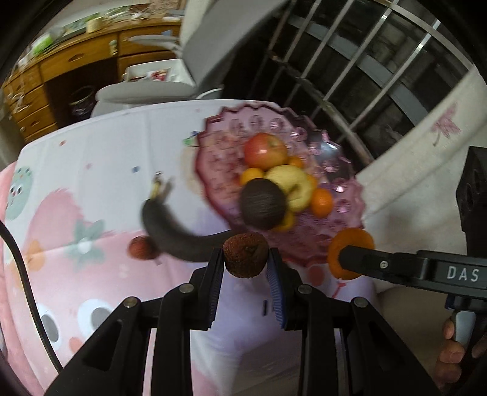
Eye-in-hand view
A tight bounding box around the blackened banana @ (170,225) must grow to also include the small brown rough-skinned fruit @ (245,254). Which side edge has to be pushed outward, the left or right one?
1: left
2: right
2: right
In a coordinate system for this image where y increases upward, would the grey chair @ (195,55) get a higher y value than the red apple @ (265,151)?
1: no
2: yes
2: yes
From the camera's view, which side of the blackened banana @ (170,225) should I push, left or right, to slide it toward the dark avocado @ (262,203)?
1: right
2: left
2: left
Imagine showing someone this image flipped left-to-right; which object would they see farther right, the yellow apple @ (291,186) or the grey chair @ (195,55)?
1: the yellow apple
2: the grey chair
2: the grey chair
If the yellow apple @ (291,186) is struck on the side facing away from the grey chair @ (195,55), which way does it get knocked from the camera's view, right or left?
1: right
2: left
2: left
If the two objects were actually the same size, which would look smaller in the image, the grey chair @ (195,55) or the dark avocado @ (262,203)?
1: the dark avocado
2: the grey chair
2: the grey chair
